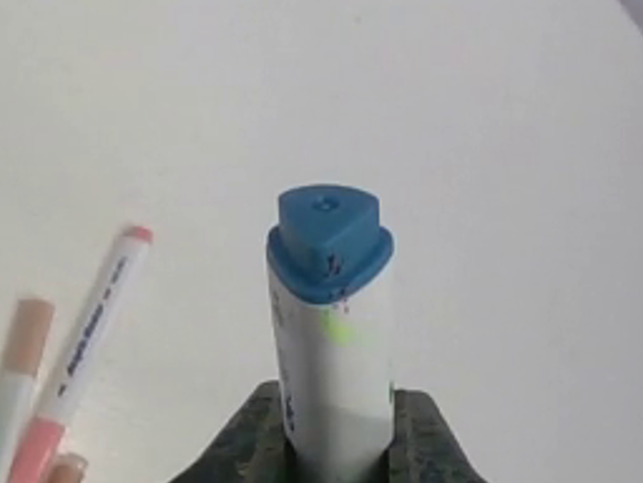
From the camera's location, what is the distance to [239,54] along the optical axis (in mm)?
487

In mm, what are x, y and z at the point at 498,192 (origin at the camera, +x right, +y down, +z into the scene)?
(115, -31, 636)

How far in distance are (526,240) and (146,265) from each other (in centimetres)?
30.3

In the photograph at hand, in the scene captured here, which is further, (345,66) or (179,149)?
(345,66)

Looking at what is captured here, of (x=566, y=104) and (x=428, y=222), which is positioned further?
(x=566, y=104)

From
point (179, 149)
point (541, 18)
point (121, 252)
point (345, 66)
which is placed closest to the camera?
point (121, 252)

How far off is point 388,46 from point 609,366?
31.3 centimetres

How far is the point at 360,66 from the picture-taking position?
21.64 inches

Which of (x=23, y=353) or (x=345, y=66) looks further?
(x=345, y=66)

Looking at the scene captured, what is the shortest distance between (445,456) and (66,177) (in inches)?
13.06

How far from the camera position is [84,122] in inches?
16.65

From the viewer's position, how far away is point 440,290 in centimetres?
58.5

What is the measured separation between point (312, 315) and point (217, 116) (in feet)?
1.239

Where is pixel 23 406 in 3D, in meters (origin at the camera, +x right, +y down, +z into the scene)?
(-0.115, 0.064, 0.385)

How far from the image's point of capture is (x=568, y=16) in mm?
716

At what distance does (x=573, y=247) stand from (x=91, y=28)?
39.7cm

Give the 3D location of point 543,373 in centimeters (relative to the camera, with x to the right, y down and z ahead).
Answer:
(15.1, 9.0, 65.7)

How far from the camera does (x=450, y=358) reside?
58.6 cm

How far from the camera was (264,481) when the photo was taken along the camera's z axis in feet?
0.340

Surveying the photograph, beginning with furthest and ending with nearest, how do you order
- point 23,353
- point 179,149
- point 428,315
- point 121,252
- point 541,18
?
point 541,18, point 428,315, point 179,149, point 121,252, point 23,353

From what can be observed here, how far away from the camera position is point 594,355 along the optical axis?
0.706 meters

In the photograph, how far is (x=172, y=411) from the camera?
44.1 cm

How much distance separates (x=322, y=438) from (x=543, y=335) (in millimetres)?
566
